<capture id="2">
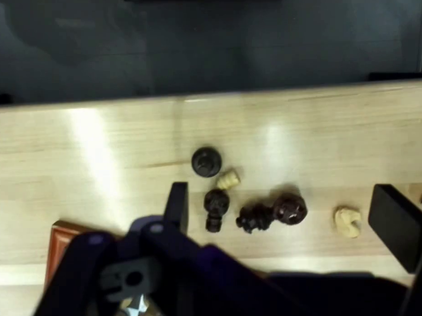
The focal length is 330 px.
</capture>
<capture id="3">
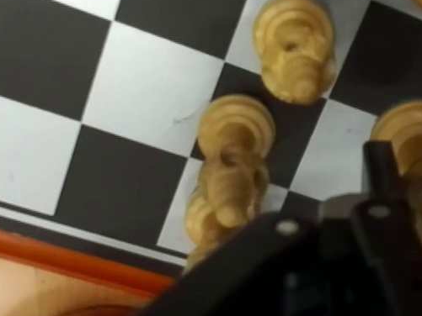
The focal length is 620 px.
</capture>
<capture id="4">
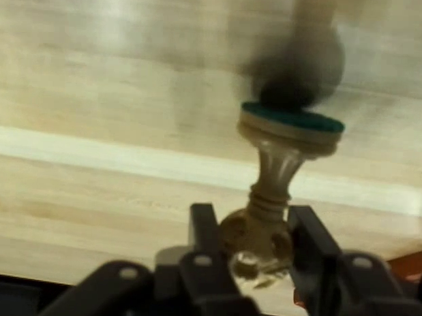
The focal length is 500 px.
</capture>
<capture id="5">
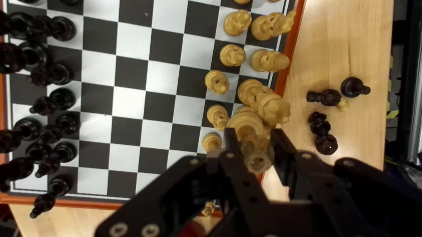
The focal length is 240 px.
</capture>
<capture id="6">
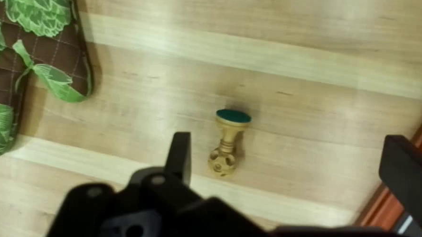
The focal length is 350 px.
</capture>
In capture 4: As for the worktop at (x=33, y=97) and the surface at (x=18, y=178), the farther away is the surface at (x=18, y=178).
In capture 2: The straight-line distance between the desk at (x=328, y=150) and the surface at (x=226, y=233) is 0.14 m.
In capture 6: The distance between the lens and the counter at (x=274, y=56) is 0.29 m.
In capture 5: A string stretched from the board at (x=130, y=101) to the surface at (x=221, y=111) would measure 0.12 m.
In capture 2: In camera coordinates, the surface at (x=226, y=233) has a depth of 0.35 m.
